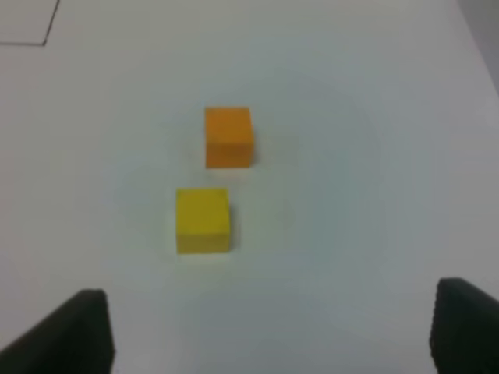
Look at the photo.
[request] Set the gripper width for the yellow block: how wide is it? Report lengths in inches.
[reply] approximately 1.6 inches
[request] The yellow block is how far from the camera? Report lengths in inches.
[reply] approximately 14.0 inches
